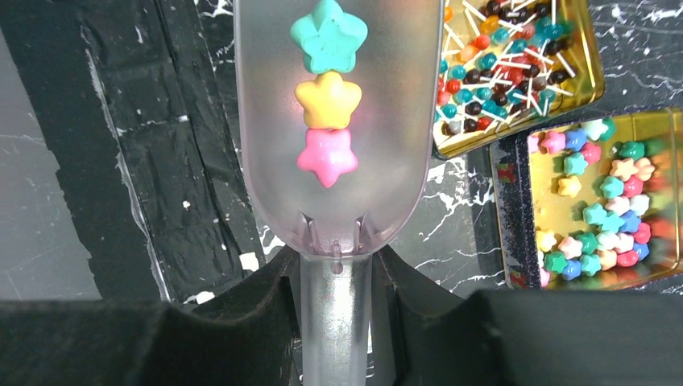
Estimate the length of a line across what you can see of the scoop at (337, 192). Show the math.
Physical span ≈ 5.6 cm
Edge pixels: (249, 192), (420, 192)
Span in the image = 420 − 249 = 171 px
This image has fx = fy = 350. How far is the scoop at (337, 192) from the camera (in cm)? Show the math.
Depth = focal length × physical span / span in the image = 350 × 5.6 / 171 = 11.5 cm
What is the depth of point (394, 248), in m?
0.353
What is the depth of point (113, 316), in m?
0.033
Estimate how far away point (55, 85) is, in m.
0.289
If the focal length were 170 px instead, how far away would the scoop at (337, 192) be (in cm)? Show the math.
Depth = focal length × physical span / span in the image = 170 × 5.6 / 171 = 5.6 cm
